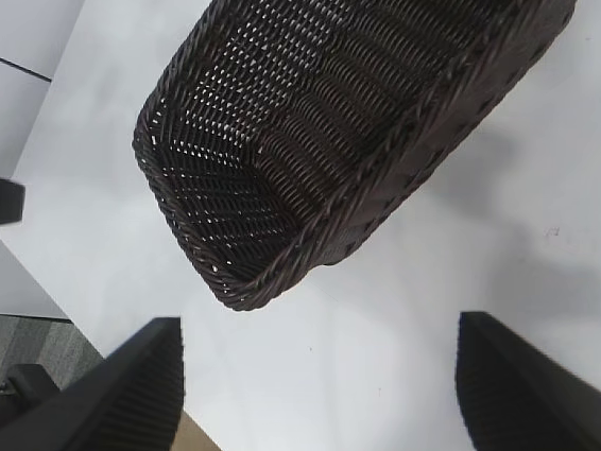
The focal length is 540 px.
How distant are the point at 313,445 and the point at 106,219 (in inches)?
14.14

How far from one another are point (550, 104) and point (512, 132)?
26 mm

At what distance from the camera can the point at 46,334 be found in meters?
2.067

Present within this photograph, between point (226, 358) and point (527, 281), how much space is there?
235mm

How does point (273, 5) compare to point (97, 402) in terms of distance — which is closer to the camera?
point (97, 402)

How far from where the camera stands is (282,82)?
1.406 ft

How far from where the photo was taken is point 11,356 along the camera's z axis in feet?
7.074

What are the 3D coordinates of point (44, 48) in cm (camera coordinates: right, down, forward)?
(-37.6, -26.1, 80.7)

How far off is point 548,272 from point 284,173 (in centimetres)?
20.5

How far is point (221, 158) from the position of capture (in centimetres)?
43.5

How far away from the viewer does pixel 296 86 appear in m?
0.434

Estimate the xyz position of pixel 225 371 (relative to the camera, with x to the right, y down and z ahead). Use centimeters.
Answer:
(-5.8, 11.4, 42.9)

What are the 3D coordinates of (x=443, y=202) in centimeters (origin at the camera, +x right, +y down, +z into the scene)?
(9.3, -1.5, 35.2)

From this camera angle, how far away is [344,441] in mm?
352

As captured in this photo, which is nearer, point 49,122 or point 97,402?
point 97,402

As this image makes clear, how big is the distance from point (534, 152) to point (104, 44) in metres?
0.572

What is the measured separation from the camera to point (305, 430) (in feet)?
1.220

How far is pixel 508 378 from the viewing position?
3.73 inches

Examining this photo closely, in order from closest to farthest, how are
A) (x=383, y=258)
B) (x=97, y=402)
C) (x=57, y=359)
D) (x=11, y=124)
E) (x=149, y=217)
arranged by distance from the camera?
(x=97, y=402), (x=383, y=258), (x=149, y=217), (x=11, y=124), (x=57, y=359)

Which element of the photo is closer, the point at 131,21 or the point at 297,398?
the point at 297,398

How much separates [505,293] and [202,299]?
0.840 ft

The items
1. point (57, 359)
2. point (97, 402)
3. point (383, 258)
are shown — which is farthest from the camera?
point (57, 359)

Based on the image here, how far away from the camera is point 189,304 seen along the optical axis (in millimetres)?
477
